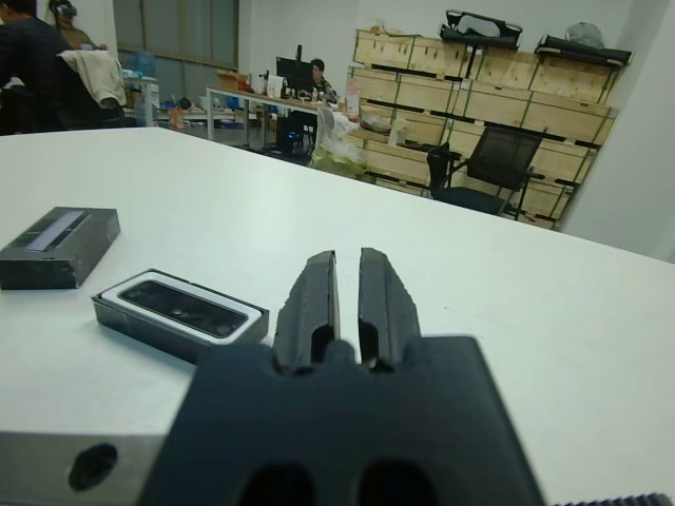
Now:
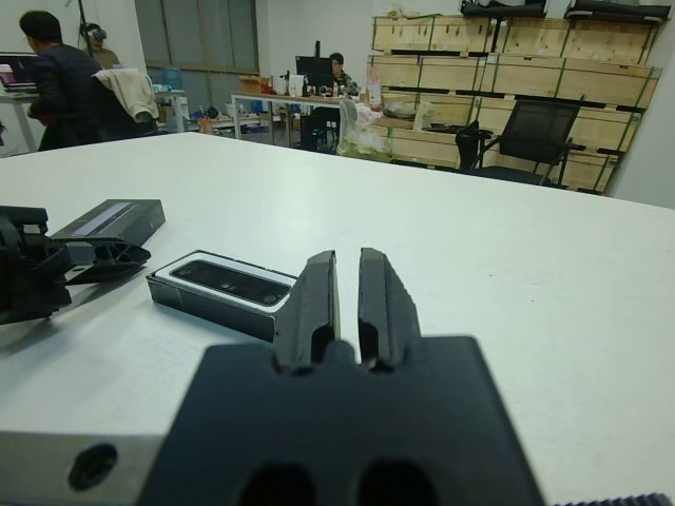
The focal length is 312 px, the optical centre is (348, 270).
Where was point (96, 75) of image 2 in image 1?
[61, 55]
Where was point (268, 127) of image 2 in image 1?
[243, 124]
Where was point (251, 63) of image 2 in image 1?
[230, 58]
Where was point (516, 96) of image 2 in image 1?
[485, 122]
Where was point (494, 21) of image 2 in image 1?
[470, 48]
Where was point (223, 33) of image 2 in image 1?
[202, 24]
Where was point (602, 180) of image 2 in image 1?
[558, 209]
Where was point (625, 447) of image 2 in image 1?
[548, 491]
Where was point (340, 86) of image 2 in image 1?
[319, 93]
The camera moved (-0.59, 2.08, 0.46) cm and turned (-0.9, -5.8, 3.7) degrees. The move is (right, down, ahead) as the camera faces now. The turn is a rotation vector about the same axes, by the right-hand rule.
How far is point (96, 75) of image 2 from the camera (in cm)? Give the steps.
In image 1: (61, 55)
Lens distortion: too large to triangulate
Estimated depth ≈ 158.8 cm
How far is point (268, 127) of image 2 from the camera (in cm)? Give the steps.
In image 1: (243, 124)
Lens distortion: small
With the camera's turn undone = (243, 124) rotated by (0.9, 5.8, -3.7) degrees = (267, 128)
Disparity in x = 267 - 268 = -1 px, too small to triangulate
Estimated depth ≈ 403.5 cm
